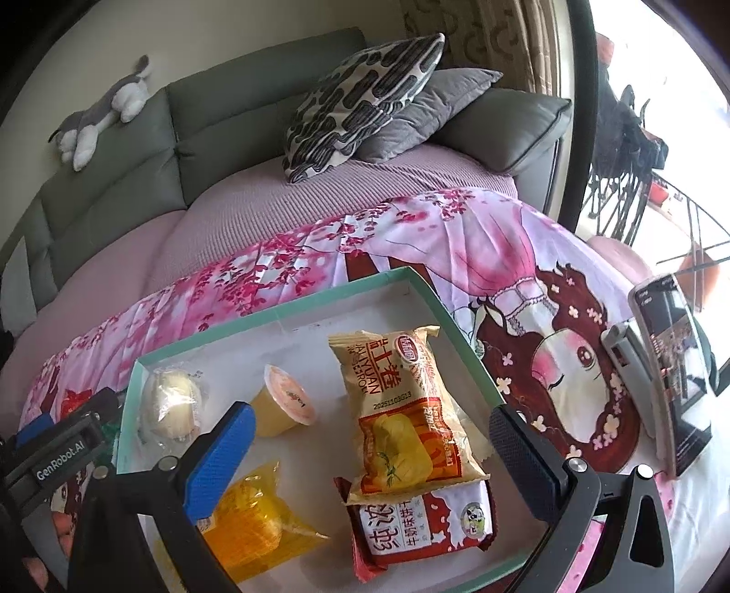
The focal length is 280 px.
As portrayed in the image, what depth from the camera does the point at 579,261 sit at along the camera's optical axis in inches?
9.81

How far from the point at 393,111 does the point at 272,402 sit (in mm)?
523

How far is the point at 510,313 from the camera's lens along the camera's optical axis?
0.711 ft

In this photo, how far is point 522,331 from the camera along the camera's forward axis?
203 mm

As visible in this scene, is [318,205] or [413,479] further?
[318,205]

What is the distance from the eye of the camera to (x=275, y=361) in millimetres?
219

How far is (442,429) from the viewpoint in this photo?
0.382ft

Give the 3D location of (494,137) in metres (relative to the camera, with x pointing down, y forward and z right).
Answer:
(-0.378, 0.443, 0.256)

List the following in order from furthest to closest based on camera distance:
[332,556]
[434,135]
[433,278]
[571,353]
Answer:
1. [434,135]
2. [433,278]
3. [571,353]
4. [332,556]

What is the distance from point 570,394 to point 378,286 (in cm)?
17.9

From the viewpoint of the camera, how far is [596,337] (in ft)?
0.616

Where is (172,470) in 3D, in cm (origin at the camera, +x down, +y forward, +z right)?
(4.3, 5.8, -5.7)

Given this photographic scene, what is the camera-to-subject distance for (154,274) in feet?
1.316

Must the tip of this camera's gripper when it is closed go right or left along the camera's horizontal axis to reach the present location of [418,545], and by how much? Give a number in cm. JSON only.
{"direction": "right", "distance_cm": 2.2}

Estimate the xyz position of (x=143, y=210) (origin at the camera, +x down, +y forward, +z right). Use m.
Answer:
(-0.380, 0.667, -0.774)

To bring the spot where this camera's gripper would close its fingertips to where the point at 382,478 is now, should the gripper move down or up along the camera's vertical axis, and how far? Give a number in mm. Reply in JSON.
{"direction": "down", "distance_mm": 33}

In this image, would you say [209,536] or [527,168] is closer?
[209,536]

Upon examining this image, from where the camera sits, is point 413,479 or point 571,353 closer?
point 413,479

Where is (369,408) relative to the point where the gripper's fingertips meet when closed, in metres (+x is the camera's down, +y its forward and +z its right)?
(0.006, 0.005, -0.001)

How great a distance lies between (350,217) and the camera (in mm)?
366

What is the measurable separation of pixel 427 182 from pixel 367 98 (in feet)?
0.634

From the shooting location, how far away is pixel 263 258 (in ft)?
1.066

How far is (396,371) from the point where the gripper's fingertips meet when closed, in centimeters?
1.8

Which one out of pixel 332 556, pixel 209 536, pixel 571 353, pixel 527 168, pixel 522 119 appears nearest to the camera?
pixel 209 536

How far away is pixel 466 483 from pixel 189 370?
0.797 ft

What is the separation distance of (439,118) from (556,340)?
0.521 meters

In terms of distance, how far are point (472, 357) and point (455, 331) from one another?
2.4 cm
